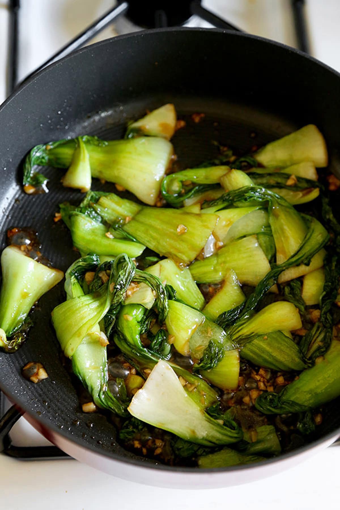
1. How far is the green leafy vegetable @ (110, 163) from where the picture was taken, in cm?
61.8 cm.
